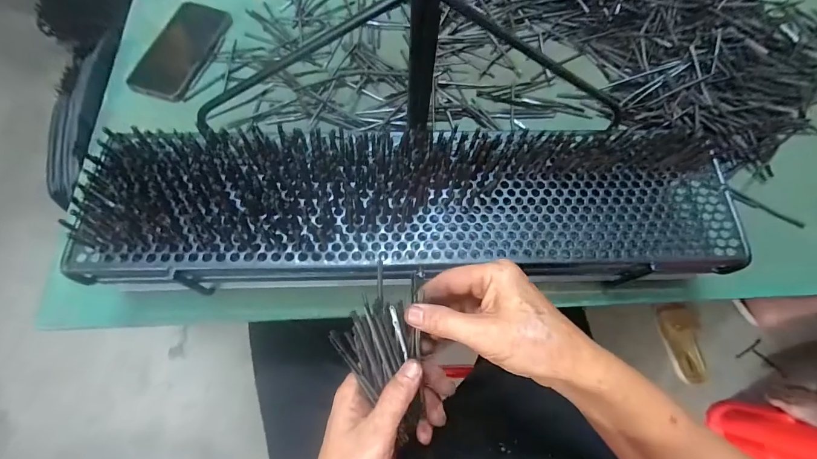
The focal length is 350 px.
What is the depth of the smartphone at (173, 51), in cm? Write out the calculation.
Edges: (214, 8), (149, 95)
True size across the line of sight ~ 15.1 cm
Size in the image = sqrt((214 - 149)**2 + (95 - 8)**2) = 109 px
Depth = focal length * true size / size in the image = 350 * 15.1 / 109 = 48.5 cm
